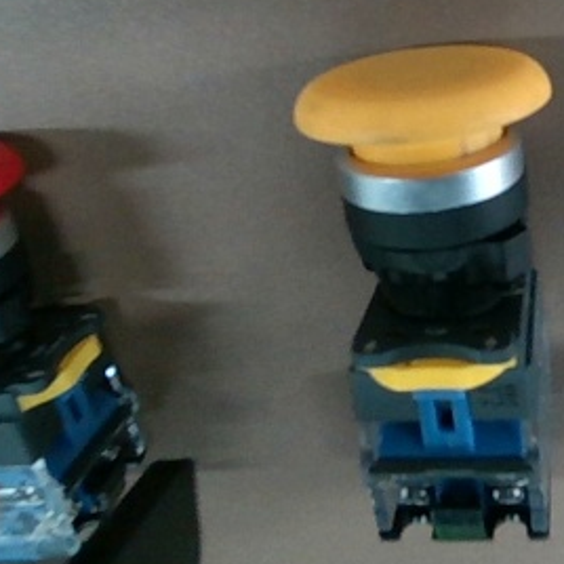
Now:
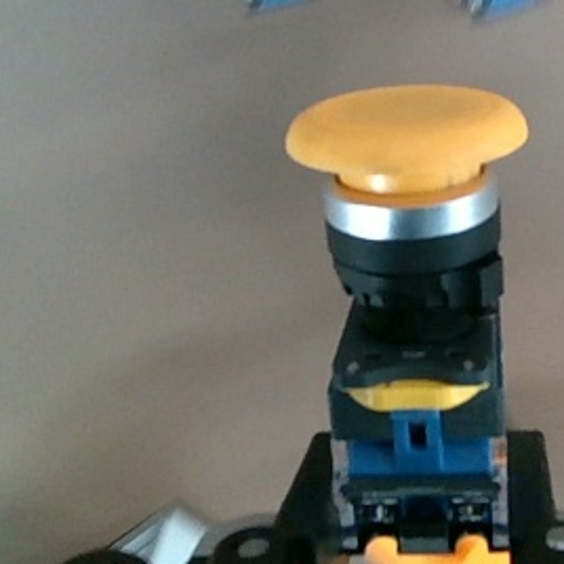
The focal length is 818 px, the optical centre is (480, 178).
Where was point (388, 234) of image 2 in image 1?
moved
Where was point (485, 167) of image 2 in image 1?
moved
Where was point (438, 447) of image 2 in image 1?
moved
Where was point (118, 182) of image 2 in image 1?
out of view
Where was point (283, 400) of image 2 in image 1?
out of view
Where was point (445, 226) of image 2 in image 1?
moved
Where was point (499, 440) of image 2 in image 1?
on the gripper
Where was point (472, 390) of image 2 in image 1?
moved
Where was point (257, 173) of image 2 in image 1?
out of view
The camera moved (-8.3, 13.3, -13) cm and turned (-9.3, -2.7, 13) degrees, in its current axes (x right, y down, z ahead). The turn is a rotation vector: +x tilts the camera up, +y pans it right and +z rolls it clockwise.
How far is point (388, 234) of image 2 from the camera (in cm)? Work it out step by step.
Match in image 1: it moved, so can't triangulate
Depth by eye ≈ 13.5 cm
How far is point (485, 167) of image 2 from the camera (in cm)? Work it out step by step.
Match in image 1: it moved, so can't triangulate
Depth by eye ≈ 14.6 cm
